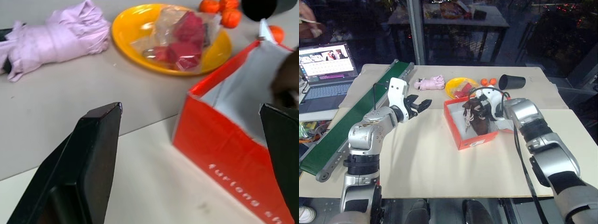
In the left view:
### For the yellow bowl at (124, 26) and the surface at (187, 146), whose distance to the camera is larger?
The yellow bowl at (124, 26)

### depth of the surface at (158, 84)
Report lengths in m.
Roughly 0.364m

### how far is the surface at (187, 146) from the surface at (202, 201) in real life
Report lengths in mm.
Roughly 58mm

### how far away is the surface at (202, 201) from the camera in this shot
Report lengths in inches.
Roughly 10.1in

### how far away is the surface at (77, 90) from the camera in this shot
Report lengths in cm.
Roughly 33.9cm

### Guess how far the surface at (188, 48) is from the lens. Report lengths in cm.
Roughly 36.6cm

